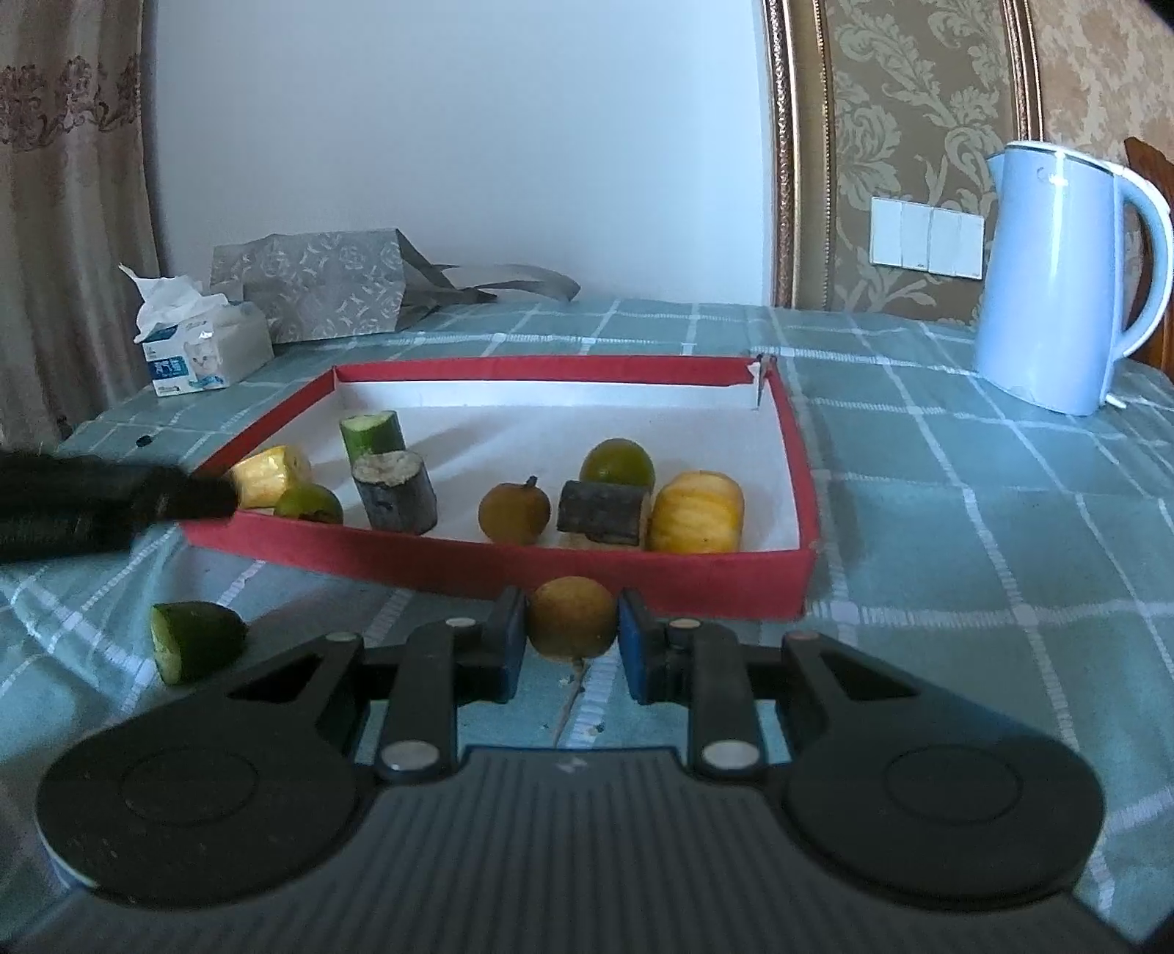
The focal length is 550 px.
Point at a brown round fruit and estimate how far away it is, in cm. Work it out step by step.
Position in the image: (571, 617)
Edge pixels: (572, 576), (572, 663)
Size in pixels = 663 − 576 = 87 px
True size ≈ 2.2 cm
Distance = focal length × true size / size in pixels = 550 × 2.2 / 87 = 13.9 cm
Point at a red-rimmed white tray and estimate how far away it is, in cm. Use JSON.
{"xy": [797, 470], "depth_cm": 23.1}
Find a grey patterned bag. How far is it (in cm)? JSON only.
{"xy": [316, 287], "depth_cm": 55.7}
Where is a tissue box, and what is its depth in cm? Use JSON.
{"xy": [206, 353], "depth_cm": 46.7}
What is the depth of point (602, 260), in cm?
77.3
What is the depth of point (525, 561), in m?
0.19
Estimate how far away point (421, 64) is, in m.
0.66
